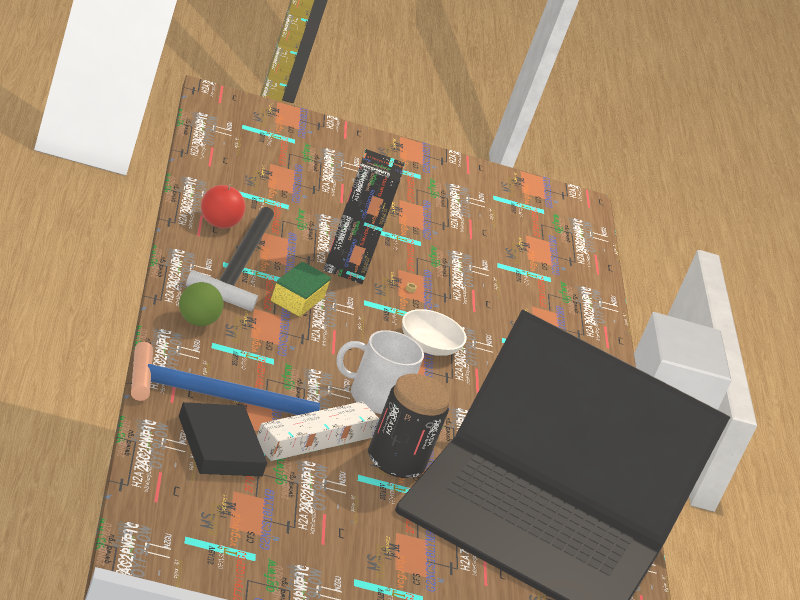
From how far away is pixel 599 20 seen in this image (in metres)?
6.812

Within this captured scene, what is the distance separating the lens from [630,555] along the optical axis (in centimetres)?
322.3

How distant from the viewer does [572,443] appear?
10.853 feet

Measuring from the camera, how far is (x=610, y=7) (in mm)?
6924

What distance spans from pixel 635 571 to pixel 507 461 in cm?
26.3

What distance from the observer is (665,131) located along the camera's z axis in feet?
20.668

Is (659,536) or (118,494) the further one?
(659,536)

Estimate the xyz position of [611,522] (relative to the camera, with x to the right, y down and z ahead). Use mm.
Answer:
(309, 325, 3276)

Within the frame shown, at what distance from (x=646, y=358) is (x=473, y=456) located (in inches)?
53.33

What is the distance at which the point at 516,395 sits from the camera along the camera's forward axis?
333.0 centimetres

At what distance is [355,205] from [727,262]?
2378 millimetres

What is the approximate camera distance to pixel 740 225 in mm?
5958

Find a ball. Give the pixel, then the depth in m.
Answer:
(201, 304), 3.343 m

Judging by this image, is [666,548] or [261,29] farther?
[261,29]

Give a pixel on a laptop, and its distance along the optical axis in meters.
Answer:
(566, 466), 3.305 meters

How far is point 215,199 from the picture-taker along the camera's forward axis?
3.601 m

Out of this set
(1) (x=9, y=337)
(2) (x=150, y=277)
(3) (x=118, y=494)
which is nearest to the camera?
(3) (x=118, y=494)

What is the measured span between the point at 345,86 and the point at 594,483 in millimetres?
2776

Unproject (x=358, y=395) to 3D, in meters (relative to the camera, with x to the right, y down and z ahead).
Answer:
(-0.062, 0.143, 3.346)
